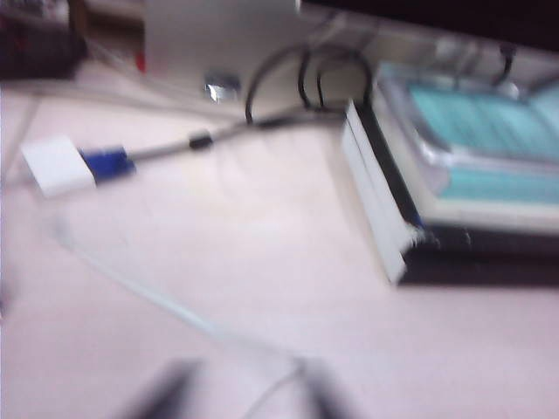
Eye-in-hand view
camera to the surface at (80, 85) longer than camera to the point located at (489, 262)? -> yes
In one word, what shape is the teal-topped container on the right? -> Rectangular
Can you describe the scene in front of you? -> I see a blurry view of a pale tabletop with several cables running across it. A white adapter with a blue connector plugged into it is on the left, and a stack with a clear-lidded, teal item on top is on the right. Dark cables loop along the back, and the blurry tips of a gripper show at the bottom.
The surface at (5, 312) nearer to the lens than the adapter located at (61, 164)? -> yes
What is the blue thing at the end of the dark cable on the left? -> It is a blue cable connector, which looks like a video plug.
